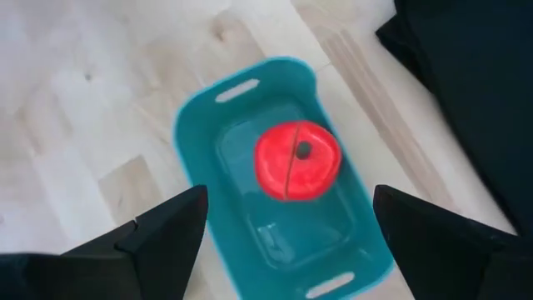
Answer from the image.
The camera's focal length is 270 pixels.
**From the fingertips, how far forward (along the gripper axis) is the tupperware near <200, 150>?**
3.8 in.

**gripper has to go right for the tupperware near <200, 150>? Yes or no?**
No.

